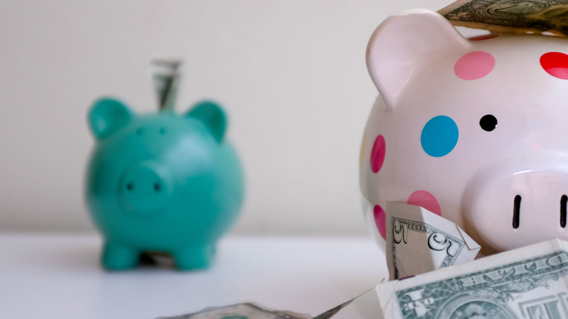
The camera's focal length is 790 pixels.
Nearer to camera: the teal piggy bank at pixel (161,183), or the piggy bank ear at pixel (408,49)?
the piggy bank ear
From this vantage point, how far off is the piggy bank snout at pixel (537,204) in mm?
about 376 mm
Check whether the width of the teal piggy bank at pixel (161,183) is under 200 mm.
yes
